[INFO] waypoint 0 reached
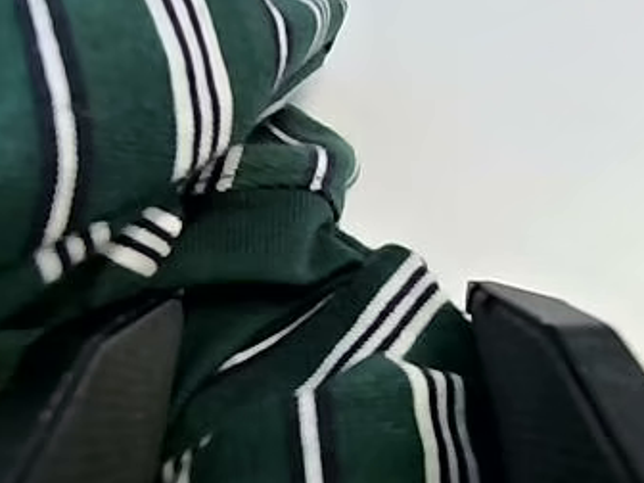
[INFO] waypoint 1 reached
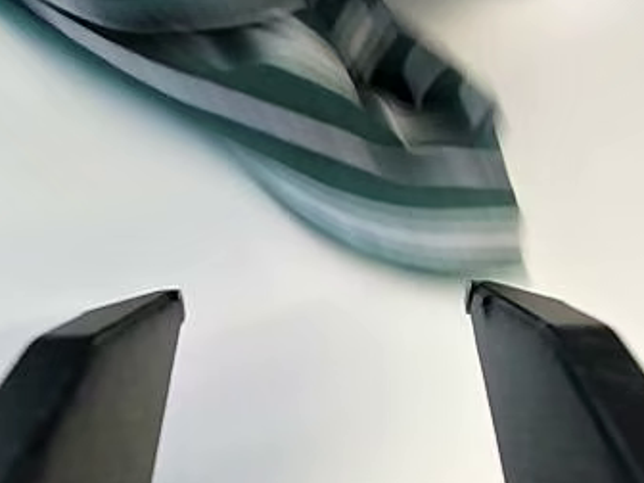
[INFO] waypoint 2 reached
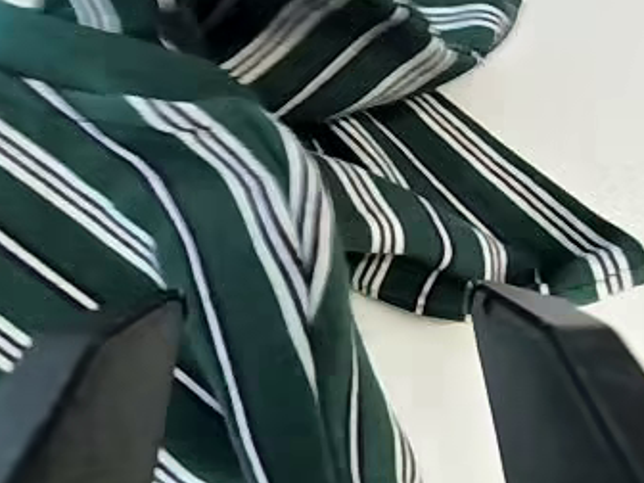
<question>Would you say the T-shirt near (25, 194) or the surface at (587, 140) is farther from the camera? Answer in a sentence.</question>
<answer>The surface at (587, 140) lies farther out.</answer>
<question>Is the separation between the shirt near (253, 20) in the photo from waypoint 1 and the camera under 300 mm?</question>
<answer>Yes</answer>
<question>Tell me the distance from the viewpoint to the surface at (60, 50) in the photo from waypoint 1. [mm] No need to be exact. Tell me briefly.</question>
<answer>177 mm.</answer>
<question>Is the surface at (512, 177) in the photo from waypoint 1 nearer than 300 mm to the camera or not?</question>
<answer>Yes</answer>
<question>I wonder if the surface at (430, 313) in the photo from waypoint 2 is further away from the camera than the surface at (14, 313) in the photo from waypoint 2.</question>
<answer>Yes</answer>
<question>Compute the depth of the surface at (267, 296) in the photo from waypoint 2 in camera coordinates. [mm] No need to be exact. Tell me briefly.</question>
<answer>114 mm.</answer>
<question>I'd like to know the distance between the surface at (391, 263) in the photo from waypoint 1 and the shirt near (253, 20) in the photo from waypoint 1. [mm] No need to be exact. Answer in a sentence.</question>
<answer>I get 87 mm.</answer>
